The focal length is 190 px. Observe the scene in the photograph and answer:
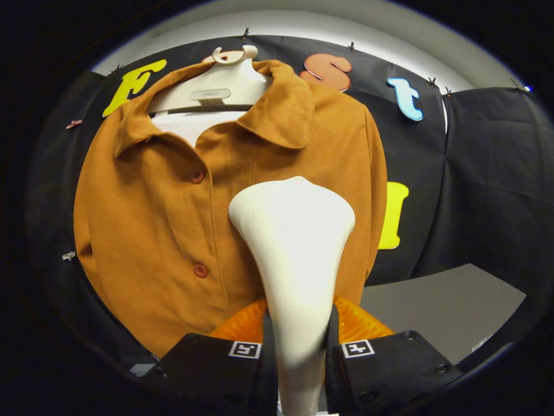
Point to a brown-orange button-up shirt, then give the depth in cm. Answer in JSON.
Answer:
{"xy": [160, 214], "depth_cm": 15.8}

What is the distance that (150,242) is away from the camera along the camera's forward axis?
16.0 cm

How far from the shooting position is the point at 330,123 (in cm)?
18.3

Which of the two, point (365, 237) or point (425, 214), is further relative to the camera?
point (425, 214)

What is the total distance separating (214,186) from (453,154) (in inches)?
40.75

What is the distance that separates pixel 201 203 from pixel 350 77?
755 mm

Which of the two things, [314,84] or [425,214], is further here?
[425,214]

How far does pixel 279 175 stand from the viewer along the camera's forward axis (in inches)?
6.96

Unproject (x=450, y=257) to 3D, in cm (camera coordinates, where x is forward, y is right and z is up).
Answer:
(57.2, 80.5, -26.1)

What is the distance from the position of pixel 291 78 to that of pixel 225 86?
0.079 m

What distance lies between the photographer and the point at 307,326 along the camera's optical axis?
88mm

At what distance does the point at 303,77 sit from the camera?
51.0 cm

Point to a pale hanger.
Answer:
[217, 87]

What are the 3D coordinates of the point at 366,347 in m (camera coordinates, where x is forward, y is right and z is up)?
(0.052, 0.036, -0.069)

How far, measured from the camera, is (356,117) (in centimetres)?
19.2

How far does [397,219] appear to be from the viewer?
0.665m

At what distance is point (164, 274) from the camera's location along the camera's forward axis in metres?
0.162

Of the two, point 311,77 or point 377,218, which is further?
point 311,77

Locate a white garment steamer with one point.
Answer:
[295, 242]

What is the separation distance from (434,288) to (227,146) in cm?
49.5
